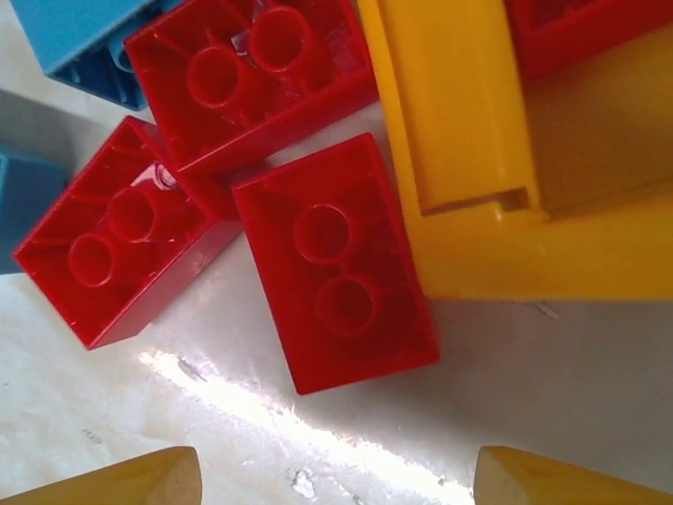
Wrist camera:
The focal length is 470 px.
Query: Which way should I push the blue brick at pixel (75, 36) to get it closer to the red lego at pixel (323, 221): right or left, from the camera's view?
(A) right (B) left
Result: (A) right
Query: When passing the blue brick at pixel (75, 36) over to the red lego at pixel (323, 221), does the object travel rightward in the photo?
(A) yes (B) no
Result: (A) yes
